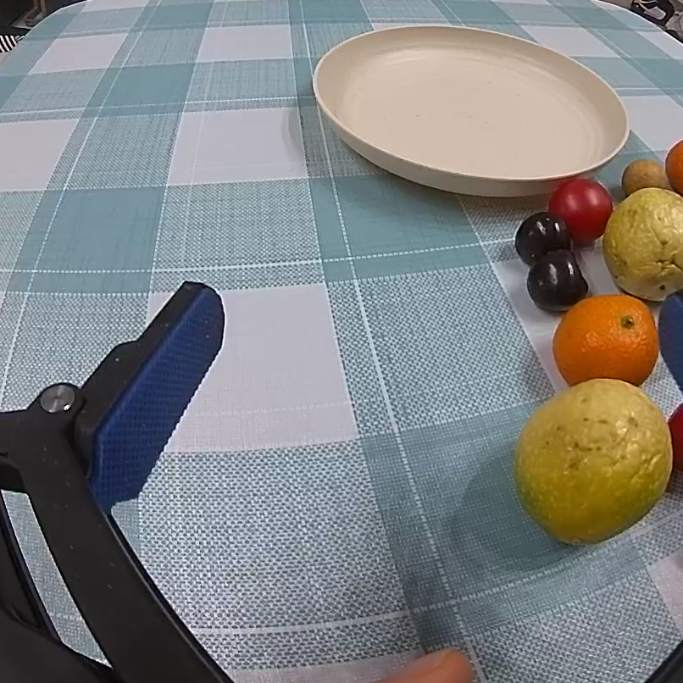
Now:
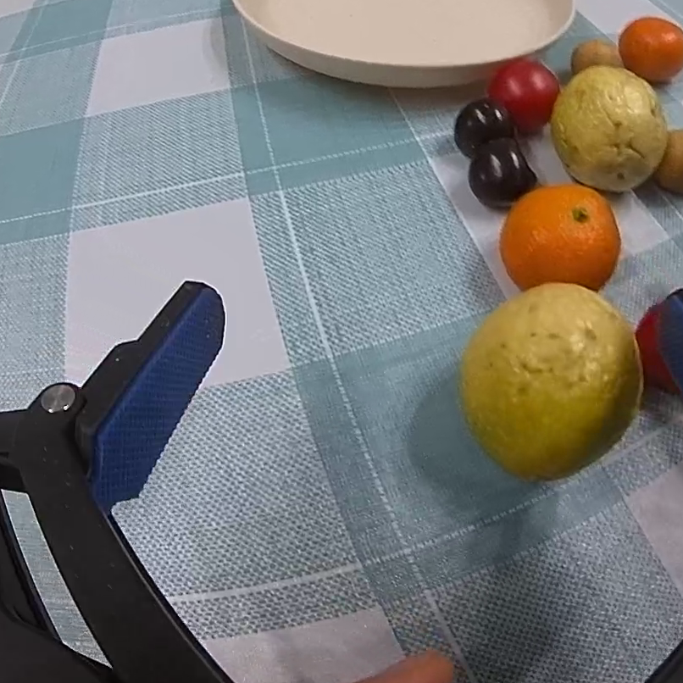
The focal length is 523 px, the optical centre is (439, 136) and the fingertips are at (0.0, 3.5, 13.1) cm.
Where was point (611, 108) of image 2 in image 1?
[659, 228]
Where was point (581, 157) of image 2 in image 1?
[630, 270]
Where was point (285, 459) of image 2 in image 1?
[348, 516]
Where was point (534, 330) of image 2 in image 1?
[586, 416]
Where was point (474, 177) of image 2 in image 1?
[533, 283]
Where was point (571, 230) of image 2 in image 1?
[618, 334]
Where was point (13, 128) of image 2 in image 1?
[90, 183]
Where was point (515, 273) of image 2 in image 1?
[566, 370]
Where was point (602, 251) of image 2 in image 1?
[644, 354]
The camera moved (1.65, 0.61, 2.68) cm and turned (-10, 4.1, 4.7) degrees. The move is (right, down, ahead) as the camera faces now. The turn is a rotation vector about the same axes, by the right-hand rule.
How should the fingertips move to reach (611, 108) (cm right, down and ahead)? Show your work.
In image 1: (659, 228)
Lens distortion: too large to triangulate
Estimated depth ≈ 21.9 cm
Right of the camera ≈ 7.5 cm
Down from the camera ≈ -1.2 cm
From the fingertips = (right, down, depth) - fingertips = (7.5, -1.2, 21.9) - (0.0, 3.5, 13.1) = (7.5, -4.7, 8.8) cm
Between the fingers? no
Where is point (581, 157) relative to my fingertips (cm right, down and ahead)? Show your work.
In image 1: (630, 270)
Lens distortion: too large to triangulate
Estimated depth ≈ 22.7 cm
Right of the camera ≈ 6.4 cm
Down from the camera ≈ 0.9 cm
From the fingertips = (right, down, depth) - fingertips = (6.4, 0.9, 22.7) - (0.0, 3.5, 13.1) = (6.4, -2.6, 9.6) cm
Between the fingers? no
